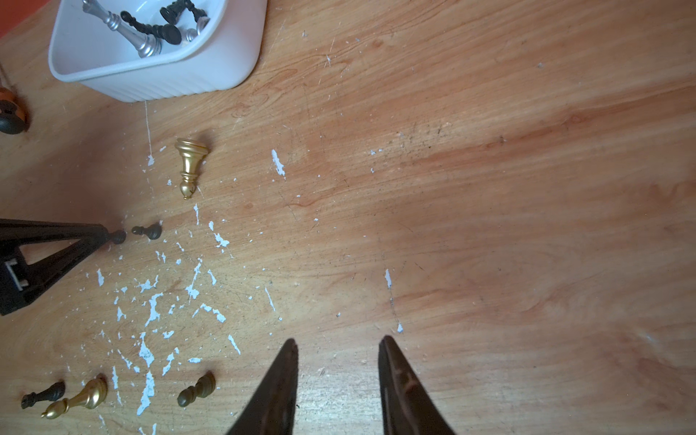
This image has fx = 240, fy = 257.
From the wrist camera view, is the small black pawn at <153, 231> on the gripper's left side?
Yes
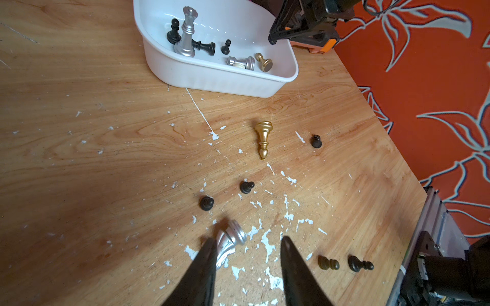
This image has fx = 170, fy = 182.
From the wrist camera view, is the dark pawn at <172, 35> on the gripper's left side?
Yes
